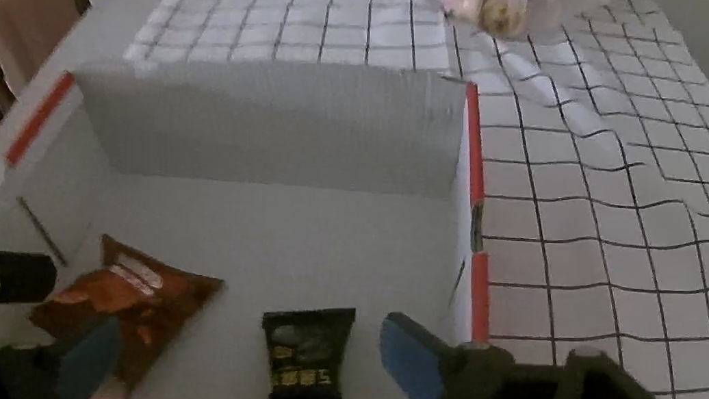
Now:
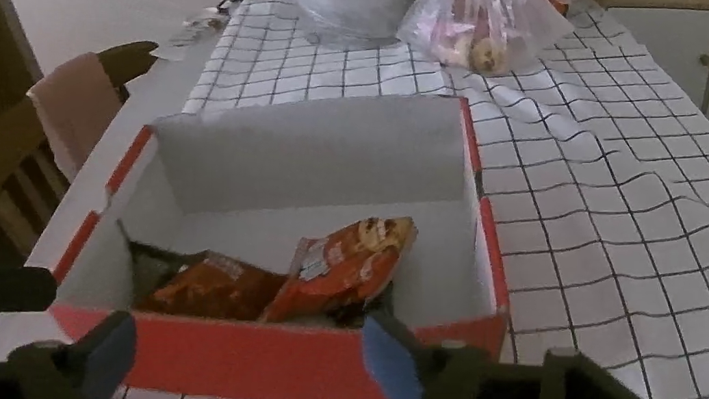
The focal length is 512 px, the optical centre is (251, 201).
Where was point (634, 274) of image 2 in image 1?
[640, 335]
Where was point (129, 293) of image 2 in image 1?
hidden
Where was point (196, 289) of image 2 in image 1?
[99, 301]
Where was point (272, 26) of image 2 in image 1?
out of view
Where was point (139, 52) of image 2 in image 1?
out of view
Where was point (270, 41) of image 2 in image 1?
out of view
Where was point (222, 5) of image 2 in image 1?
out of view
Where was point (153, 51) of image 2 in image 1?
out of view
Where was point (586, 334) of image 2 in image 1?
out of view
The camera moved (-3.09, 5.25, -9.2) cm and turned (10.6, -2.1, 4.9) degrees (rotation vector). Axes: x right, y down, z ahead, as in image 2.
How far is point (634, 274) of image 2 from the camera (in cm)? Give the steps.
Match in image 1: (640, 335)
Lens distortion: too large to triangulate
Depth by eye ≈ 32.3 cm
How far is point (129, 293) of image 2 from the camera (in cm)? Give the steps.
Match in image 1: hidden, so can't triangulate
Depth by eye ≈ 41.0 cm
